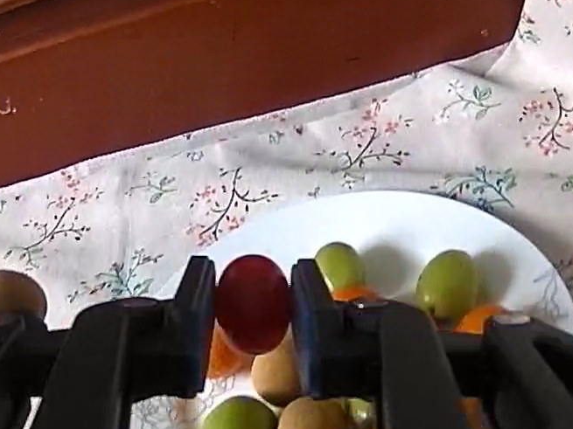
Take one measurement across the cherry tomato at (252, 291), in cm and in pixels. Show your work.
Actual span ≈ 2.2 cm
Edges: (252, 255), (252, 354)
Span in the image = 354 − 255 = 99 px
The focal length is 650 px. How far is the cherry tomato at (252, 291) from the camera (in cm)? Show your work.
Distance from the camera = focal length × actual span / span in the image = 650 × 2.2 / 99 = 14.4 cm
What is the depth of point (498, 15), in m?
0.39
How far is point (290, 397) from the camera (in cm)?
24.9
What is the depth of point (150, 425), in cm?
26.2
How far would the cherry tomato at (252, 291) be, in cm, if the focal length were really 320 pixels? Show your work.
Distance from the camera = focal length × actual span / span in the image = 320 × 2.2 / 99 = 7.1 cm
